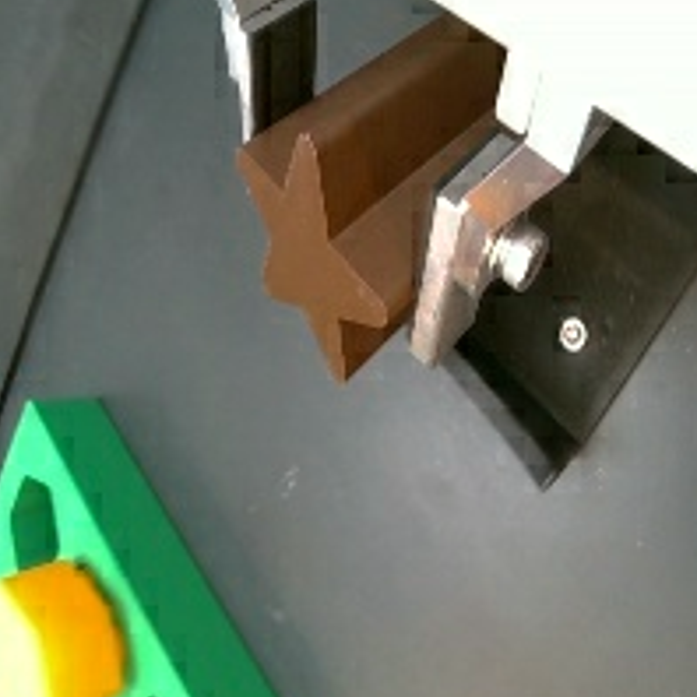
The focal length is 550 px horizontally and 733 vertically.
- point (195, 5) z distance from camera: 338 millimetres
- estimated depth of point (128, 448): 357 millimetres
- deeper of point (343, 353) and point (638, 336): point (638, 336)
- point (695, 75) to point (343, 353) straight line: 99 millimetres
